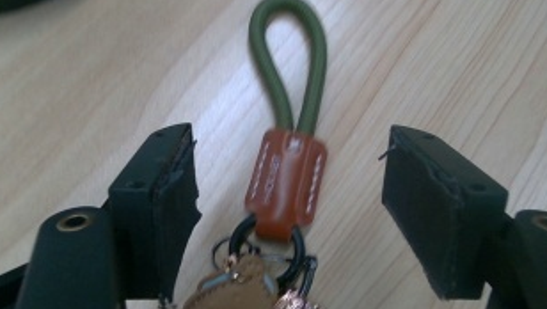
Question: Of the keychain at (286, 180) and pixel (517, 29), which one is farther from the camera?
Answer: Pixel (517, 29).

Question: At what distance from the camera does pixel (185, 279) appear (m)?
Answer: 0.14 m.

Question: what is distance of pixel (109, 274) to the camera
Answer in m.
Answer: 0.06 m.

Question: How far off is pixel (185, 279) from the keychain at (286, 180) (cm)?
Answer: 5 cm.

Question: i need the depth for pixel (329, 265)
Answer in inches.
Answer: 6 in.

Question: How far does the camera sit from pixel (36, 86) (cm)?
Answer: 15 cm.

